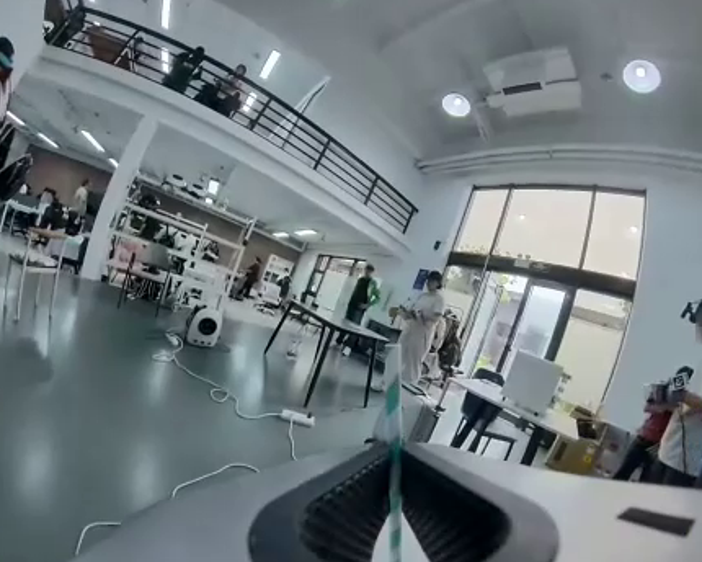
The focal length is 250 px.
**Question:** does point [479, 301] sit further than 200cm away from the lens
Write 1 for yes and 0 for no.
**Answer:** 1

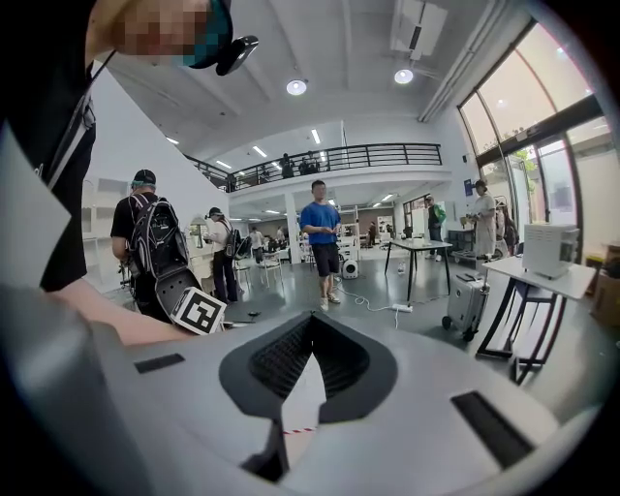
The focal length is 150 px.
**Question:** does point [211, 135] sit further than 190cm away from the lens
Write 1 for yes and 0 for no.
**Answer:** 1

